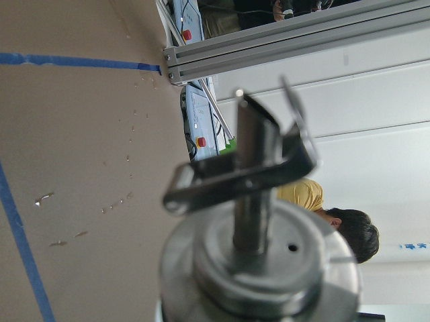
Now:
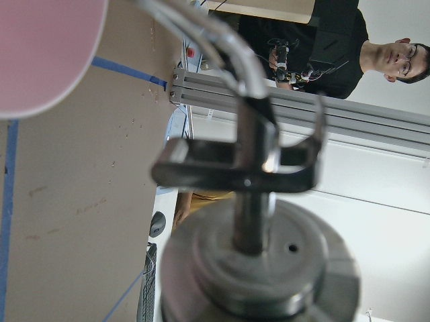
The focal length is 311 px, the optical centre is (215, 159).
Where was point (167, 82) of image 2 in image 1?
[160, 66]
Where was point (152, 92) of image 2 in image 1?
[147, 79]
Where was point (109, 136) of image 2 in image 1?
[111, 132]
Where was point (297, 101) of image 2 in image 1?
[296, 29]
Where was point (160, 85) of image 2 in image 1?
[153, 71]
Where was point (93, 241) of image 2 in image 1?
[135, 237]
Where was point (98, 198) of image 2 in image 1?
[123, 195]
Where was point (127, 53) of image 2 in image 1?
[97, 46]
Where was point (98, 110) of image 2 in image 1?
[85, 109]
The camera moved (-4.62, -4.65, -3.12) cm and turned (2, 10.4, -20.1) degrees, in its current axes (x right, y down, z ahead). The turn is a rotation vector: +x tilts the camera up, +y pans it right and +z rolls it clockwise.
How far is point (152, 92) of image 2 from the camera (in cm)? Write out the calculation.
In image 1: (147, 79)
Lens distortion: small
With the camera's turn undone = (147, 79) rotated by (-2, -10.4, 20.1) degrees = (119, 57)
Disparity in y = 57 - 92 = -35 px
Pixels from centre = 57 - 159 = -102 px
Depth = (focal length · move down - pixels from centre · move ahead) / disparity = (311 · (-4.65) - (-102) · (-3.12)) / (-35) = (-1446.15 - 318.24) / (-35) = -1764.39 / (-35) = 50.4 cm
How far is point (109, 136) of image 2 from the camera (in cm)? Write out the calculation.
In image 1: (111, 132)
Lens distortion: small
With the camera's turn undone = (111, 132) rotated by (-2, -10.4, 20.1) degrees = (61, 94)
Disparity in x = 61 - 109 = -48 px
Pixels from centre = 61 - 215 = -154 px
Depth = (focal length · move right - pixels from centre · move ahead) / disparity = (311 · (-4.62) - (-154) · (-3.12)) / (-48) = (-1436.82 - 480.48) / (-48) = -1917.3 / (-48) = 39.9 cm
